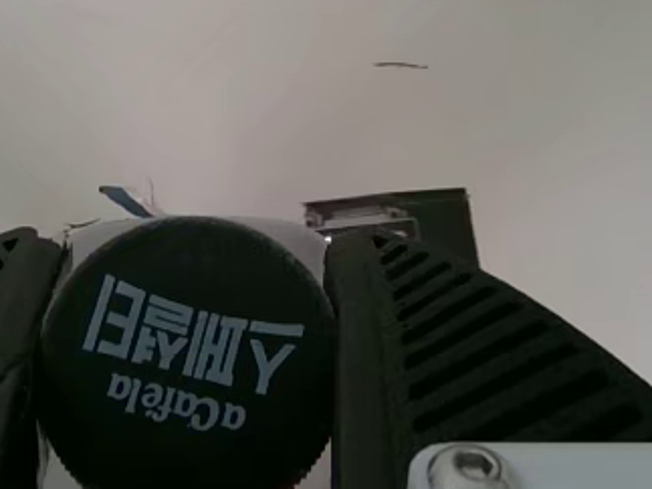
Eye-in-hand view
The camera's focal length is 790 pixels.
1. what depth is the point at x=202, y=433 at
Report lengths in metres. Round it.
0.10
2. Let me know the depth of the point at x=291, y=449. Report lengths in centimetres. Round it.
10
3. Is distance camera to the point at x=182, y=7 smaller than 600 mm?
yep
